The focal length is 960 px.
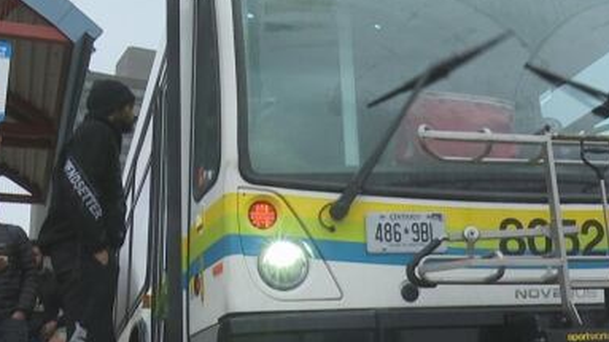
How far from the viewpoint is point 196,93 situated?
4.49 meters

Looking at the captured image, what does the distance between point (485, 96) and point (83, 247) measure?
7.14 feet

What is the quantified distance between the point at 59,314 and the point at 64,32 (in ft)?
12.3

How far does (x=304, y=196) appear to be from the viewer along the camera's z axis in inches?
153

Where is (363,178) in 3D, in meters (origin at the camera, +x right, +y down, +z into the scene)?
(0.24, 0.03, 3.91)

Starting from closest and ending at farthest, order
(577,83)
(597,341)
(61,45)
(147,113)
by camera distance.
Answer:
1. (597,341)
2. (577,83)
3. (147,113)
4. (61,45)

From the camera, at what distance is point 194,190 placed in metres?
4.35

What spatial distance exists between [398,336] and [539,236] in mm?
774

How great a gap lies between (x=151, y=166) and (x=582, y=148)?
2.94 metres

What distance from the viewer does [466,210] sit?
399cm

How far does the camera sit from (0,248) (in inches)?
255

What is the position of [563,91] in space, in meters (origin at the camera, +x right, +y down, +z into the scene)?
(1.18, -0.36, 4.42)

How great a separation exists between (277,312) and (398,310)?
48 centimetres

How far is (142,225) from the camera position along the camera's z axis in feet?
21.1

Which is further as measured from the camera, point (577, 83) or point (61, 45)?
point (61, 45)

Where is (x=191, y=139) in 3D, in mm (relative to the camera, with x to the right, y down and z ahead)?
(-525, -147, 4474)

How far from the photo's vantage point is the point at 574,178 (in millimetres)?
4177

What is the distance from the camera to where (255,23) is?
14.0 feet

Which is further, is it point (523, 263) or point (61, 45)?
point (61, 45)

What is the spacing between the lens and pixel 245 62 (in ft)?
13.7

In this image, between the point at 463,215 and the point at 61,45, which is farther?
the point at 61,45

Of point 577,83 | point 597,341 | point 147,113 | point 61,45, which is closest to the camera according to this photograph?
point 597,341

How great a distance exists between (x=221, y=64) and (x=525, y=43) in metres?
1.43
